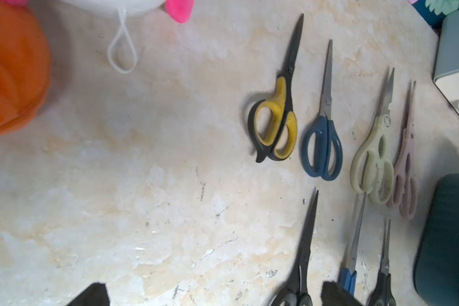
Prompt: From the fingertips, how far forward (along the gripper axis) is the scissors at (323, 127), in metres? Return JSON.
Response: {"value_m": 0.197}

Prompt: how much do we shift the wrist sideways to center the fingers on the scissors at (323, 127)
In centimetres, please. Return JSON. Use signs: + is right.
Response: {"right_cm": 12.6}

